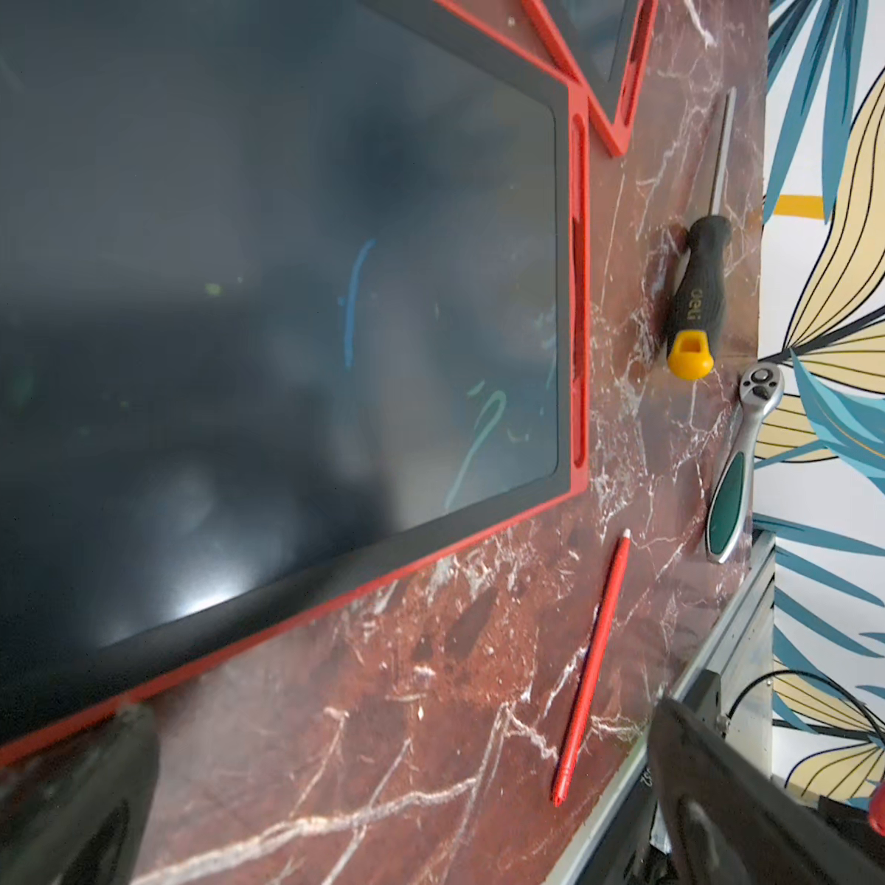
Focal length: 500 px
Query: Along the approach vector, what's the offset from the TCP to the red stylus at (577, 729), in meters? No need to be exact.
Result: 0.08 m
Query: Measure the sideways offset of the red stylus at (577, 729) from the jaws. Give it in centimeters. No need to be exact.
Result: Right: 8 cm
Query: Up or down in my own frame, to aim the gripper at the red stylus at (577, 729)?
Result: Down
